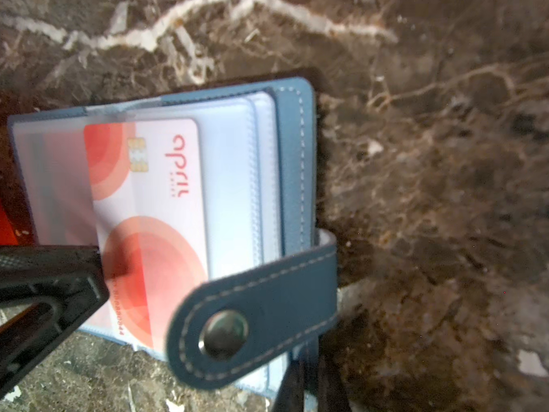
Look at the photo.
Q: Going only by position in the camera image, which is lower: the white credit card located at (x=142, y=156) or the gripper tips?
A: the gripper tips
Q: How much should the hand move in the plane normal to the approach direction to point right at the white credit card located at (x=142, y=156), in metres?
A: 0.058 metres to the left / 0.062 metres up
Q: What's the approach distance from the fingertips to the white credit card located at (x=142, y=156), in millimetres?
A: 36 millimetres
